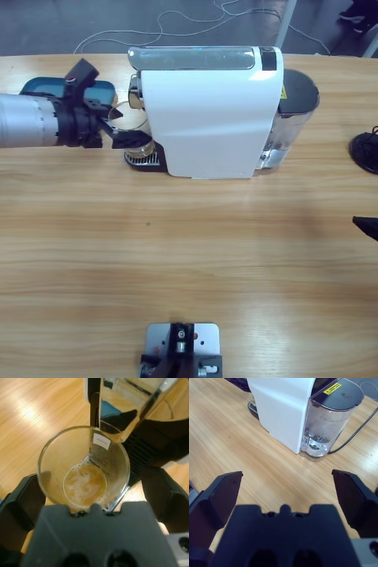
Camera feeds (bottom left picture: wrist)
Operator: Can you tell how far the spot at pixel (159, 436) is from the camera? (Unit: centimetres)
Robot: About 8.3 centimetres.
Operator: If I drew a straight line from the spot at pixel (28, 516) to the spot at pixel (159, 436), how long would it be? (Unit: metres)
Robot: About 0.105 metres.
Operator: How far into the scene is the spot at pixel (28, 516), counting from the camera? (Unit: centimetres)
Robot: About 7.8 centimetres.
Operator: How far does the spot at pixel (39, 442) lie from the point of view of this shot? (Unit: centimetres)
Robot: About 21.7 centimetres.
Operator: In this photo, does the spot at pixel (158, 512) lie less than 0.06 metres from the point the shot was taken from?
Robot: No.
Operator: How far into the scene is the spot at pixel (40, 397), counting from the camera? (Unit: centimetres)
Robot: About 25.7 centimetres.
